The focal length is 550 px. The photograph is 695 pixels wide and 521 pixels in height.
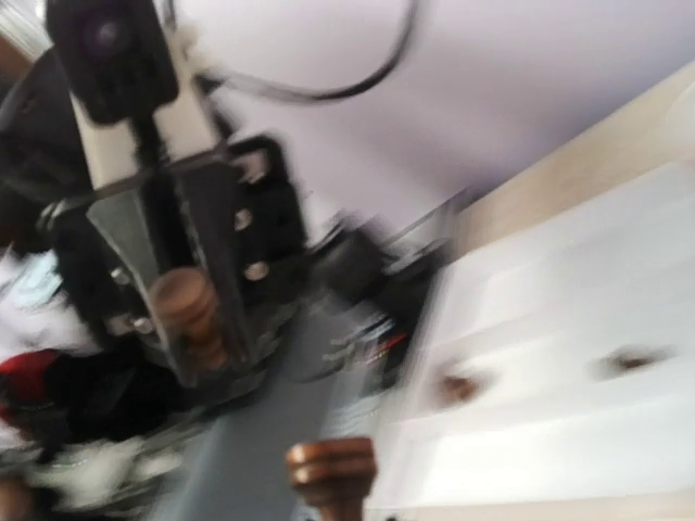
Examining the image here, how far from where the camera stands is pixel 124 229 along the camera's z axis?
6.54 inches

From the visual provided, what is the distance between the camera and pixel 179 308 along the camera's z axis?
0.426ft

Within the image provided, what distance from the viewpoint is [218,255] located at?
0.151m

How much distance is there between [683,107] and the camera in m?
0.487

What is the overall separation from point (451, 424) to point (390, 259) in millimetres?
195

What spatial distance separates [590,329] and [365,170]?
1.575ft

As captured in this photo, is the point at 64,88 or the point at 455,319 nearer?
the point at 64,88

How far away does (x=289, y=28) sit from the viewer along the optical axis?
0.699 m

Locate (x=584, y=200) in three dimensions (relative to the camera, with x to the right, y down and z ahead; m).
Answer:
(0.240, -0.060, 0.521)

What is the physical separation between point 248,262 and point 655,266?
0.334 m

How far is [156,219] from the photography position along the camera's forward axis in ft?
0.558

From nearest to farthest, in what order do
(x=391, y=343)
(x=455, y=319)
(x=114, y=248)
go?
(x=114, y=248), (x=455, y=319), (x=391, y=343)

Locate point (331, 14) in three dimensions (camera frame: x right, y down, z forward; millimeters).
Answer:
(-13, -310, 663)

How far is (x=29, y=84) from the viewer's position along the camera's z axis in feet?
0.754

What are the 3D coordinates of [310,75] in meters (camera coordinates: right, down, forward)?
(-0.045, -0.257, 0.744)

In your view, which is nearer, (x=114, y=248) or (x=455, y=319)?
(x=114, y=248)

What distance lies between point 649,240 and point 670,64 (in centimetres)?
27.6

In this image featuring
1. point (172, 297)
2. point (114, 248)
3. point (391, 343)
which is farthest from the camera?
point (391, 343)

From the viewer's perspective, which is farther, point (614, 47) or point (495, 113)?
point (495, 113)

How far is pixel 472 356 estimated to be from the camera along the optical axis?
0.495m

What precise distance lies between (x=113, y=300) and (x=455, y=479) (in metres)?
0.308

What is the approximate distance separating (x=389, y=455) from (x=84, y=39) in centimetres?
39.9

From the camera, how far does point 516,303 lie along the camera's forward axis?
49.7 cm
